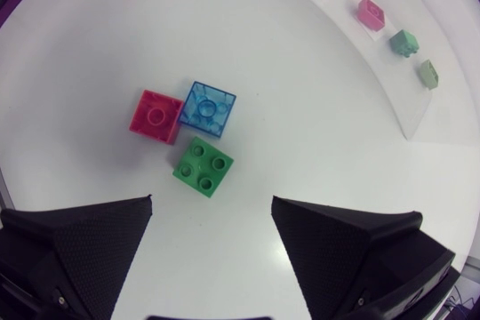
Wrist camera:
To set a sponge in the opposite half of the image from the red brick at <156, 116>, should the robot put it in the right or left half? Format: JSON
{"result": "right"}
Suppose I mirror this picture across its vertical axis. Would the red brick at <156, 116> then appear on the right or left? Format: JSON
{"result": "right"}
